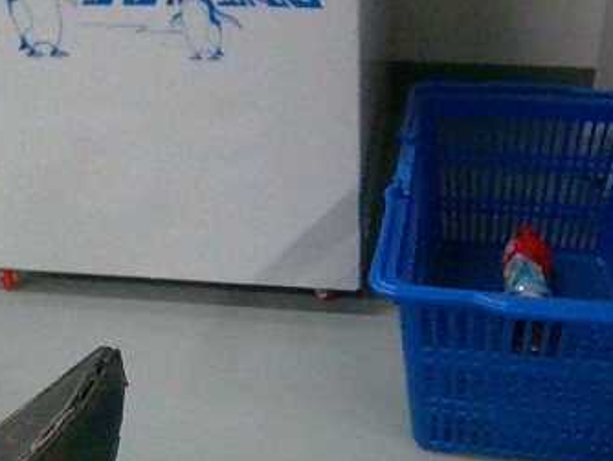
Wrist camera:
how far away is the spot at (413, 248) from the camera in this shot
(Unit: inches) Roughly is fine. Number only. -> 30
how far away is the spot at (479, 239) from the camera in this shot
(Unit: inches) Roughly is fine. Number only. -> 40
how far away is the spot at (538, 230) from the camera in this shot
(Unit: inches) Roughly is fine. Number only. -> 39
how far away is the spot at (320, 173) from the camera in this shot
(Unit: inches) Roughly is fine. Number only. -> 33
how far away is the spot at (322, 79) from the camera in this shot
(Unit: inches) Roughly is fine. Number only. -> 31
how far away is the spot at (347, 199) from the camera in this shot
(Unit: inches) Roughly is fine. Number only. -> 34
